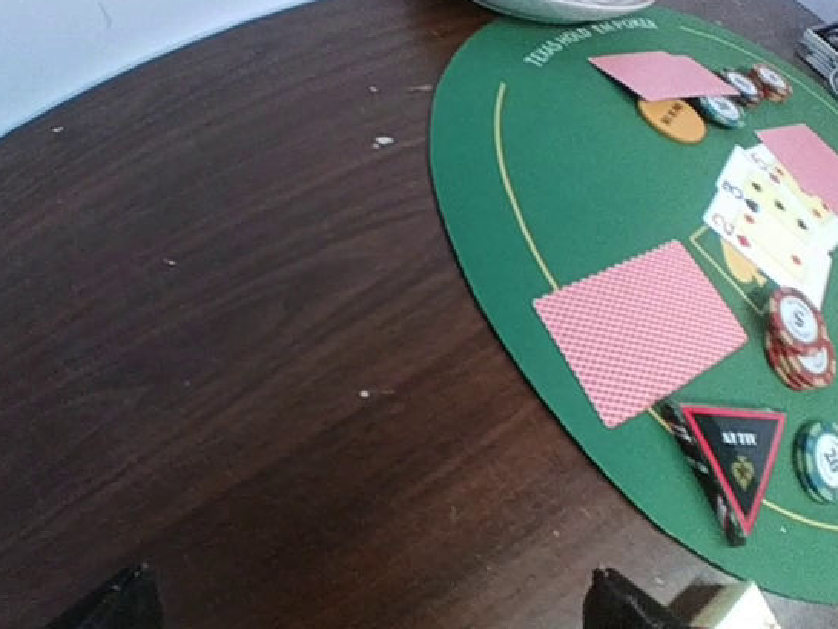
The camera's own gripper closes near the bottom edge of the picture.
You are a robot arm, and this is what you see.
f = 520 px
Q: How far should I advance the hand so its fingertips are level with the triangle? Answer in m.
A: 0.078 metres.
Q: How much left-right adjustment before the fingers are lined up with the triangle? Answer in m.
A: Right: 0.153 metres.
